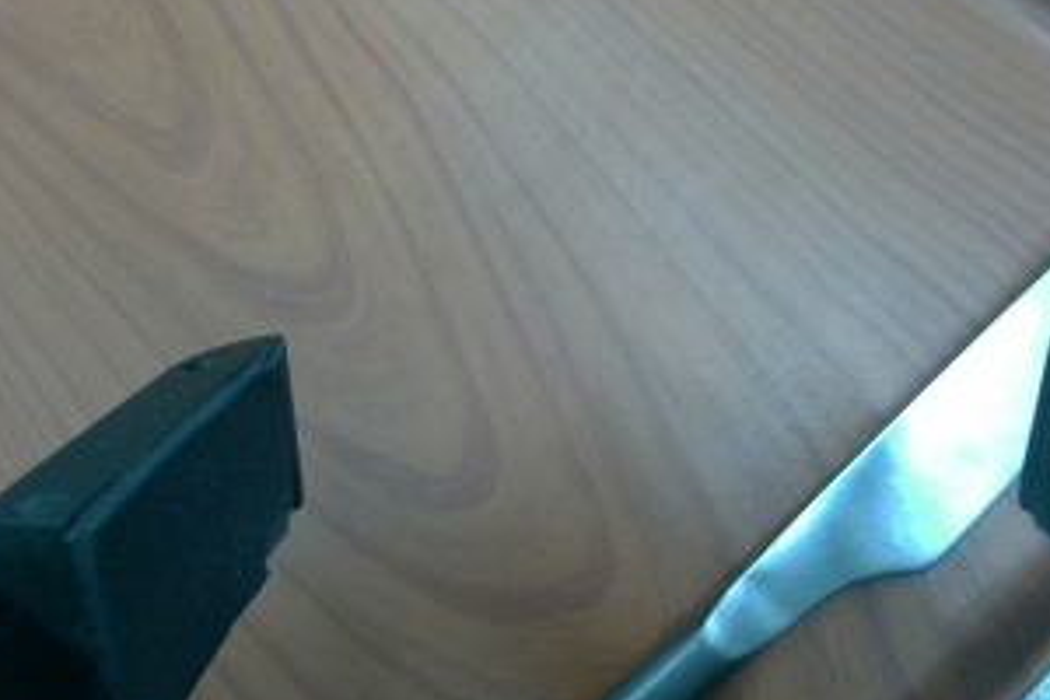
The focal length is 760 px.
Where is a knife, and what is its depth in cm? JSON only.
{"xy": [915, 488], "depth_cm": 12.7}
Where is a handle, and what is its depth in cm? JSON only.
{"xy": [687, 666], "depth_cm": 12.4}
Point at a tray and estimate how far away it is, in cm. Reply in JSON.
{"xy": [628, 169], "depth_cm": 14.8}
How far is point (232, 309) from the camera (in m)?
0.151
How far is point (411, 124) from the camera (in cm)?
15.5
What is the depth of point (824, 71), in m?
0.148
